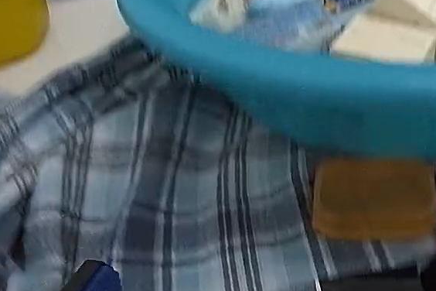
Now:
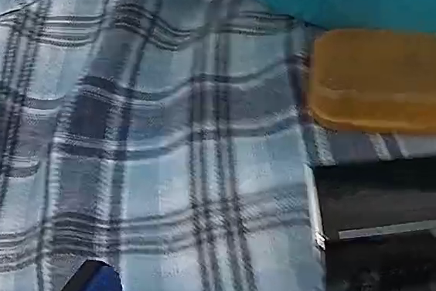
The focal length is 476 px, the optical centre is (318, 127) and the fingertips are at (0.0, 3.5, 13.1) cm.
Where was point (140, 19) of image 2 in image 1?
[170, 147]
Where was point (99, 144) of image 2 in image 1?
[149, 256]
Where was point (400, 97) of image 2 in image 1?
[384, 214]
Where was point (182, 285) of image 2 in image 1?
out of view
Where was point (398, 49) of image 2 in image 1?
[382, 173]
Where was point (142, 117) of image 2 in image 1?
[181, 232]
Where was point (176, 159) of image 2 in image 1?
[212, 266]
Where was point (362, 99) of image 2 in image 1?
[354, 217]
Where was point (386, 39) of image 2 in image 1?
[372, 164]
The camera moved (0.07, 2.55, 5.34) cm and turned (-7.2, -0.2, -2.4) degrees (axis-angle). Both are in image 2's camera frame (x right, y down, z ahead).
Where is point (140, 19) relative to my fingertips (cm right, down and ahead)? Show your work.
Match in image 1: (170, 147)
Lens distortion: too large to triangulate
Depth by eye: about 20.7 cm
Right of the camera: about -8.3 cm
Down from the camera: about -5.0 cm
Offset = (right, down, depth) - fingertips = (-8.3, -5.0, 20.7) - (0.0, 3.5, 13.1) = (-8.3, -8.5, 7.6) cm
Is that point where the fingertips would close? no
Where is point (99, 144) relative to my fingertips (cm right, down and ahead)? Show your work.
Match in image 1: (149, 256)
Lens distortion: large, but it has little effect on this depth
Without the rotation = (149, 256) rotated by (7.2, 0.2, 2.4) degrees = (151, 187)
Disparity in x = 151 - 99 = 52 px
Pixels from centre = 151 - 318 = -167 px
Depth = (focal length * move right - pixels from centre * move ahead) / disparity = (476 * 0.07 - (-167) * 5.34) / 52 = (33.32 - (-891.78)) / 52 = 925.1 / 52 = 17.8 cm
Right of the camera: about -8.8 cm
Down from the camera: about 0.7 cm
Offset = (right, down, depth) - fingertips = (-8.8, 0.7, 17.8) - (0.0, 3.5, 13.1) = (-8.8, -2.8, 4.7) cm
Is that point where the fingertips would close? no
